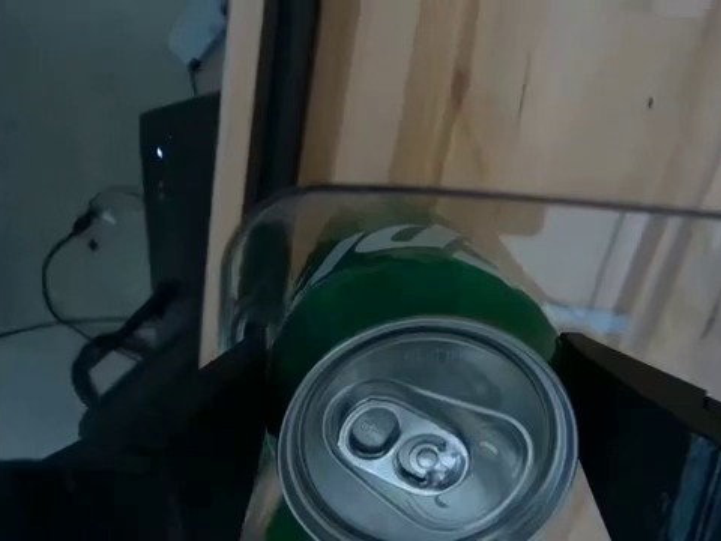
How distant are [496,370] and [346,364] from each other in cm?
2.6

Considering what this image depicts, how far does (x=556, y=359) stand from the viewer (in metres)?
0.10

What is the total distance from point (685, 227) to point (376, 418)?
0.646 ft

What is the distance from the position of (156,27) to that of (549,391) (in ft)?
4.00

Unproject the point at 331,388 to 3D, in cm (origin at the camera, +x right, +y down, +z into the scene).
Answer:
(-0.5, 2.0, 8.4)

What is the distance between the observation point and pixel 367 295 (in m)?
0.09

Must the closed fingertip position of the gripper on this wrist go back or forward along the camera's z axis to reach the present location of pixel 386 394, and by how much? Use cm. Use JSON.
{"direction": "back", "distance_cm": 2.5}

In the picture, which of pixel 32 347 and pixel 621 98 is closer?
pixel 621 98

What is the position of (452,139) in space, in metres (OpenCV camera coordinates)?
(0.041, -0.059, 0.218)

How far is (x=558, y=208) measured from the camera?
0.722 feet

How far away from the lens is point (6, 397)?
54.60 inches

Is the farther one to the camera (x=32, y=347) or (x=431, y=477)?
(x=32, y=347)

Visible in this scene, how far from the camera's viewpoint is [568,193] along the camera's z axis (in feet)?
0.71

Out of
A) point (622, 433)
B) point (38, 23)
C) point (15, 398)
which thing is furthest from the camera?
point (15, 398)

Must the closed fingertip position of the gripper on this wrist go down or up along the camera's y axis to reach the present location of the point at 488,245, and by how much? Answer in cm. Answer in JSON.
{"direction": "up", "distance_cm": 3.2}

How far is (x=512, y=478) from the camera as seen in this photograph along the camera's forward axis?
3.43 inches

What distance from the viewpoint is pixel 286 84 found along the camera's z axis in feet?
0.69

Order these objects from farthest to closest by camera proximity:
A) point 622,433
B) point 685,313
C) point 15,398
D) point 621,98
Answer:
point 15,398 > point 685,313 > point 621,98 > point 622,433

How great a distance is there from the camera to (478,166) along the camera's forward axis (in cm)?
22.0

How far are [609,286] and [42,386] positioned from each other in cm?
155.2

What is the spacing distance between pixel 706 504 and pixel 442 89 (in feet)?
0.61

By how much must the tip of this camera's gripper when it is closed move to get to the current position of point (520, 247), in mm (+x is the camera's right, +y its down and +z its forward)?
(65, -31, 118)

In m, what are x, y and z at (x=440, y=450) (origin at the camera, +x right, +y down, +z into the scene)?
(0.014, 0.032, 0.085)

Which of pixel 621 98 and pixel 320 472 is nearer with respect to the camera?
pixel 320 472

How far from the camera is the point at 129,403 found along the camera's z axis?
0.23 metres

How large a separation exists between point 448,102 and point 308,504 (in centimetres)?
17.9

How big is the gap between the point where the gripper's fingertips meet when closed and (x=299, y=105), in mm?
145
